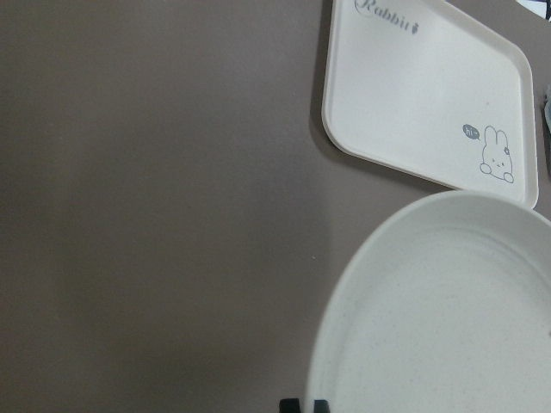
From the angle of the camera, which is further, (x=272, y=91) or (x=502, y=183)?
(x=502, y=183)

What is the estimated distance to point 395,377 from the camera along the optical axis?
183mm

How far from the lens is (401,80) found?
1.362 feet

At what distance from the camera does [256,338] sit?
0.963ft

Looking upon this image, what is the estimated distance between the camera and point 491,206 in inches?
8.21

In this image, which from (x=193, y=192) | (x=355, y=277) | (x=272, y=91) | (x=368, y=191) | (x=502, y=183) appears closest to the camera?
(x=355, y=277)

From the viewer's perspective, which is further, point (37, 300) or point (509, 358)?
point (37, 300)

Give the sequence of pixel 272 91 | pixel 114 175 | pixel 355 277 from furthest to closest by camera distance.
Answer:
pixel 272 91 → pixel 114 175 → pixel 355 277

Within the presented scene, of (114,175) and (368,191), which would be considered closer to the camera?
(114,175)

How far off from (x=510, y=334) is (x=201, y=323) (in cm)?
18.7

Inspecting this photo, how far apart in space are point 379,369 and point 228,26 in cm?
28.2

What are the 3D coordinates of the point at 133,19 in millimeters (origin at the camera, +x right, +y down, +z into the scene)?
(-104, -139, 293)

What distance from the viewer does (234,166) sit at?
31.0cm

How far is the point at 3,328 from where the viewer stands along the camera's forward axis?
0.226m

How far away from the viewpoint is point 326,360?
6.81 inches

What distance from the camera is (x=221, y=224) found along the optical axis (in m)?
0.297

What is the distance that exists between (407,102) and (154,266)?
30.0 centimetres

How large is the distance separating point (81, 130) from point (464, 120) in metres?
0.392

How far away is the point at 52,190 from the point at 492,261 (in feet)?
0.850

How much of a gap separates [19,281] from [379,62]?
1.184 ft

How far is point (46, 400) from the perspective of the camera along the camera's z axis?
22.9cm

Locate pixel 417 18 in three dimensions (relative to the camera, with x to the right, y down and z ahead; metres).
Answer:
(0.158, -0.213, 0.446)

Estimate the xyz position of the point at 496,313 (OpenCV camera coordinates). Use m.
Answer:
(0.114, 0.054, 0.207)
